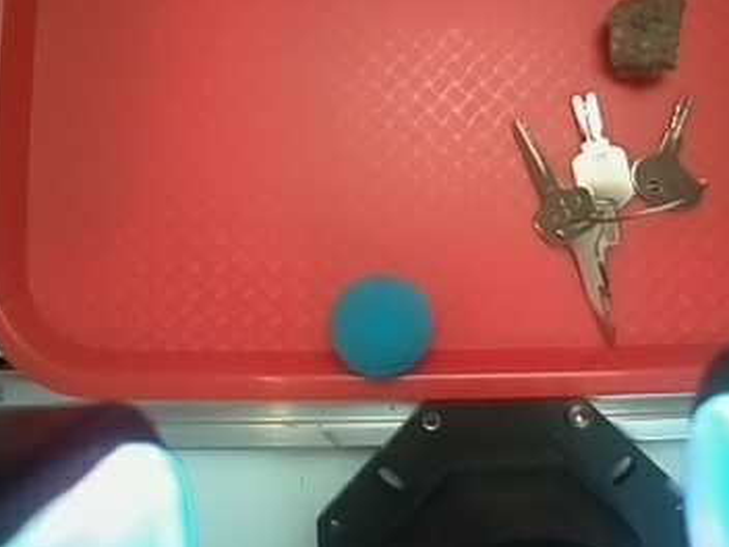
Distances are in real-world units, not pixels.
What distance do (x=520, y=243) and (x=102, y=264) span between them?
18.1 centimetres

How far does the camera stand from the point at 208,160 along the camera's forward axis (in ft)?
0.994

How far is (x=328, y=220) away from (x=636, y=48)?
0.149 meters

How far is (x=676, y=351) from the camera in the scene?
0.926 ft

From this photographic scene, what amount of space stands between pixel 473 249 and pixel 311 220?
0.232ft

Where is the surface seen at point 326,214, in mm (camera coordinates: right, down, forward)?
(-17, -25, 298)

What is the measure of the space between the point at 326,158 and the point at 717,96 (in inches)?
6.94

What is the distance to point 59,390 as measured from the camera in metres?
0.301

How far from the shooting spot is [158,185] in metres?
0.305

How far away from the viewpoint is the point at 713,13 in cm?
28.1

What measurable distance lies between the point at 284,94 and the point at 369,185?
0.055m

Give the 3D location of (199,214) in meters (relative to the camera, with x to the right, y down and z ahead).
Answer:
(-0.071, -0.025, 0.304)

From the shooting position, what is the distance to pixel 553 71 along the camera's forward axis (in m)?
0.288

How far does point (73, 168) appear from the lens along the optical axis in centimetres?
30.8

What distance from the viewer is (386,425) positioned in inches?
11.73

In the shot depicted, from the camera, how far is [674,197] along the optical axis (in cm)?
28.3

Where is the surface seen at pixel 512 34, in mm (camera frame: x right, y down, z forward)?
(64, -105, 290)

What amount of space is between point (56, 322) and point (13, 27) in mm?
130
